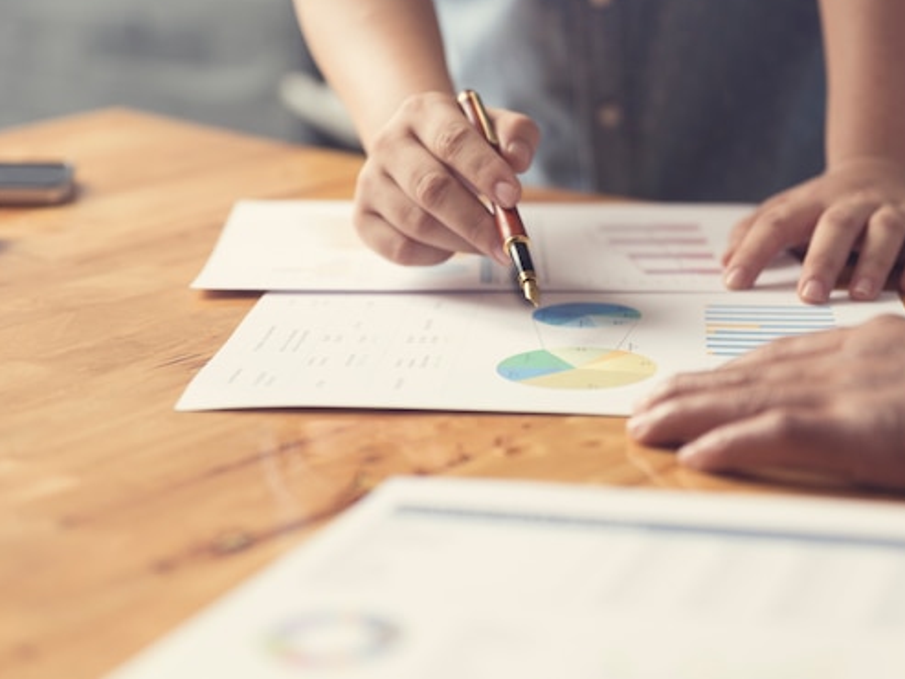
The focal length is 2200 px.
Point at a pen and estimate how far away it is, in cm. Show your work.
Position in the image: (505, 215)
Opposite edges: (469, 90), (535, 305)
Apparent span = sqrt((535 - 469)**2 + (305 - 90)**2) = 225 px
Actual span ~ 10.5 cm
Depth = focal length * actual span / apparent span = 2200 * 10.5 / 225 = 102.7 cm
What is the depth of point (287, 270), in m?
1.067
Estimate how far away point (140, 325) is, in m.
0.998
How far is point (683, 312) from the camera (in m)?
1.002
